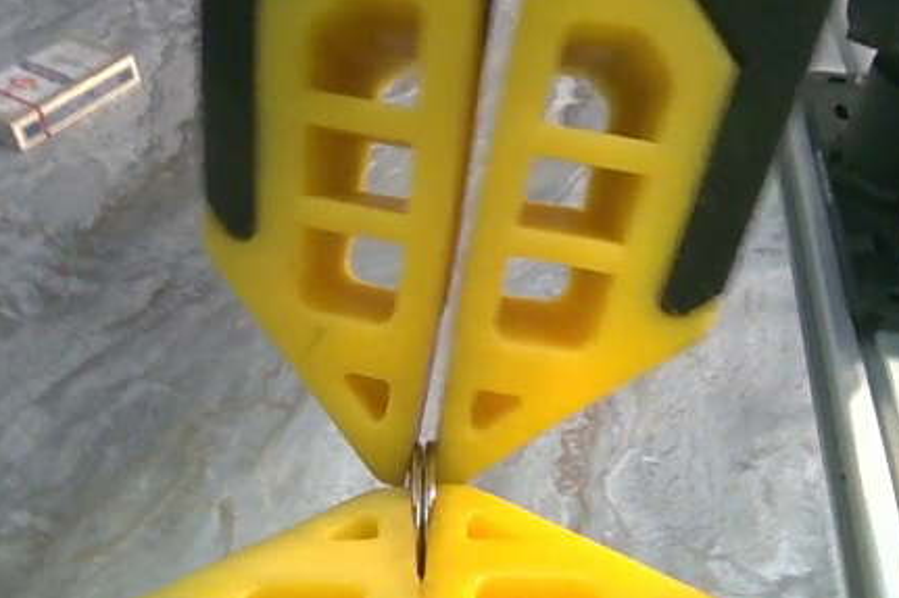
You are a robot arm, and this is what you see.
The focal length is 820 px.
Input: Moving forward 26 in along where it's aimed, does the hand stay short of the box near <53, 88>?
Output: No
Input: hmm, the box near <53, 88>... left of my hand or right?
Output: Going by the photo, left.
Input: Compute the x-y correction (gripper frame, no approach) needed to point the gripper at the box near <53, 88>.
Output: The gripper should go 8.1 in left and 2.1 in down.
